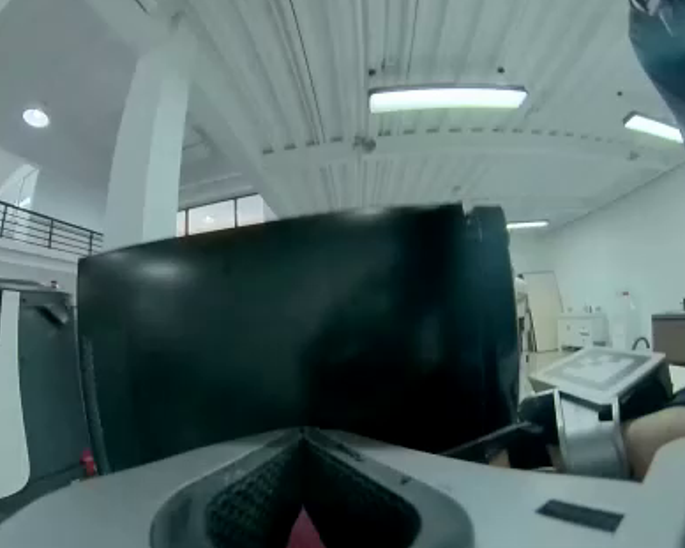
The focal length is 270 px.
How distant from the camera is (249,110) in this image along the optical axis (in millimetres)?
2039

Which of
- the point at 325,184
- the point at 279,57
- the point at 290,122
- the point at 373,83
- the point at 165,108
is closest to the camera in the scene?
the point at 165,108

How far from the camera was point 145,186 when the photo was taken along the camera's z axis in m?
0.880

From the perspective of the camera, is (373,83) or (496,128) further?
(496,128)

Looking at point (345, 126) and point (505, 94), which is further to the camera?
point (345, 126)

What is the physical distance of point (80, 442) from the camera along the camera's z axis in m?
0.674

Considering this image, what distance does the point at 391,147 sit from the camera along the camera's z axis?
103.67 inches

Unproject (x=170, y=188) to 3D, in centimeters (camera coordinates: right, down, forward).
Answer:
(-76.4, -40.9, 103.6)

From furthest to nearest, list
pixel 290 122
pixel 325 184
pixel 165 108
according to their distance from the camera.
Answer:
pixel 325 184
pixel 290 122
pixel 165 108

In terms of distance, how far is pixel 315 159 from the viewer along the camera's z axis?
2.669 m

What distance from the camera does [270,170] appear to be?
9.123 feet

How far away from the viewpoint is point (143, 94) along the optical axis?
0.980m

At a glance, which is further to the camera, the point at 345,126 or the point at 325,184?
the point at 325,184

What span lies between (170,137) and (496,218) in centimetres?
139.4

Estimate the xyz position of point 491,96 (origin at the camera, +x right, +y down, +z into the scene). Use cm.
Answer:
(111.3, -129.0, 169.3)

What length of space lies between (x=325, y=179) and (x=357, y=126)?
1.057 metres

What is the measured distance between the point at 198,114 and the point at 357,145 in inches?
50.14

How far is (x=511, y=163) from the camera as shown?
3196 mm

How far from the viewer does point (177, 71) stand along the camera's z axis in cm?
108.7

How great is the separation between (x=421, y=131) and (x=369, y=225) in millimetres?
2950

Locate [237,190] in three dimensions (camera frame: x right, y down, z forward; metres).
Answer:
(-2.745, -2.305, 6.667)

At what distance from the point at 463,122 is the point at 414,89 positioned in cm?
115.2

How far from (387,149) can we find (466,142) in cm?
87.0
